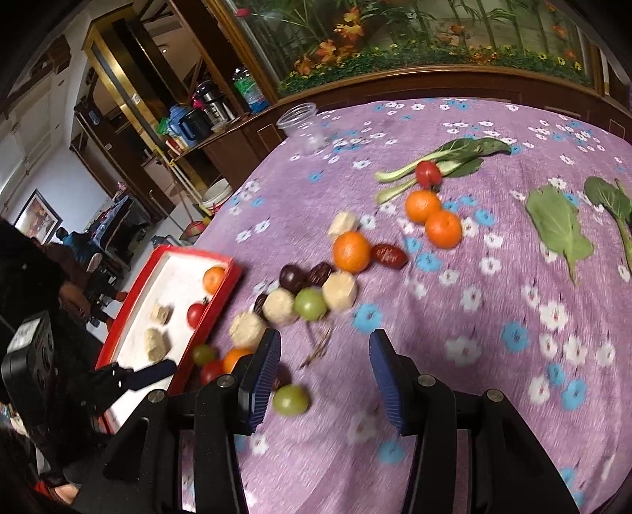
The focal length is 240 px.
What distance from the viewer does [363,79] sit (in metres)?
0.852

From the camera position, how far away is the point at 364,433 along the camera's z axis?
0.136 metres

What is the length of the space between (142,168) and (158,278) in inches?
142.42

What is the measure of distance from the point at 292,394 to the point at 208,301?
0.559 feet

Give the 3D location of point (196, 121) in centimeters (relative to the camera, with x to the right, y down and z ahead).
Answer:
(-82.8, -98.6, 121.6)

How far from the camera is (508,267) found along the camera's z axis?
158mm

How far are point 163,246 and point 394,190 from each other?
361mm

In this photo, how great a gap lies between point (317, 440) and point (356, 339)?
0.083m

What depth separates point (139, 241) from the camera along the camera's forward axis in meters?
3.163

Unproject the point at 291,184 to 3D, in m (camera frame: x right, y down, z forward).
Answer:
(-0.049, -0.140, 0.371)

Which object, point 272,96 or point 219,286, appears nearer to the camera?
point 219,286

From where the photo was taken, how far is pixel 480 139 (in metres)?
0.246

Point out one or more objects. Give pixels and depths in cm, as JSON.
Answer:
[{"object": "green tomato", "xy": [292, 399], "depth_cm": 15.5}]

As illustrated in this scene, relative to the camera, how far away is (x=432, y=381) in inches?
2.95

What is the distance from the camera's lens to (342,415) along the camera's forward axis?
149mm

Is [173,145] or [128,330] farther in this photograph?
[173,145]

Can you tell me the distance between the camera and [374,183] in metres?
0.289
